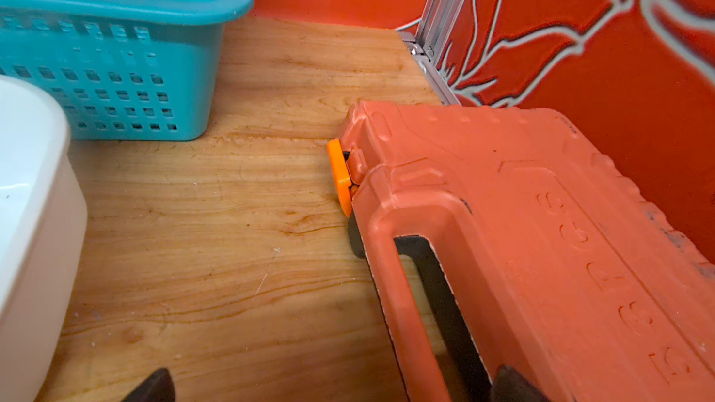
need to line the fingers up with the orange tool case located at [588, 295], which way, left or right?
Right for the orange tool case located at [588, 295].

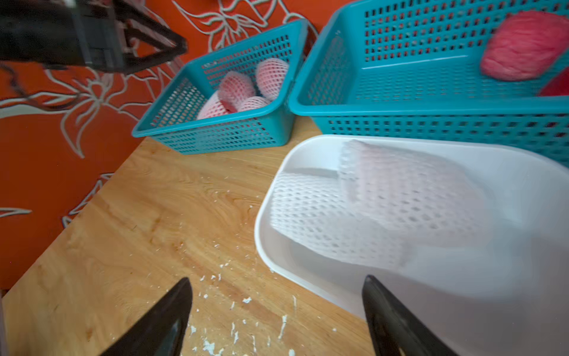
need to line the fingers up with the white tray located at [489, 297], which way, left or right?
Right for the white tray located at [489, 297].

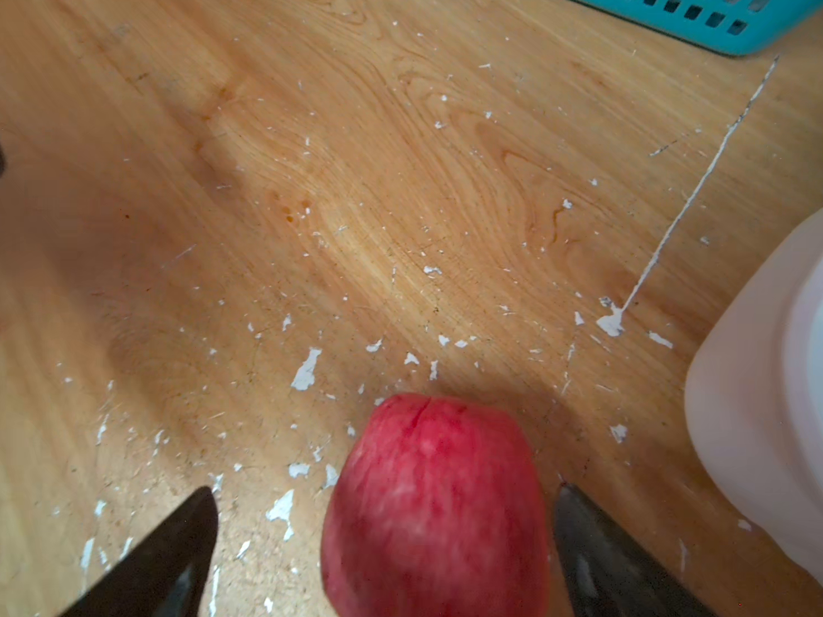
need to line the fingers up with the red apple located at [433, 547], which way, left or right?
Right for the red apple located at [433, 547].

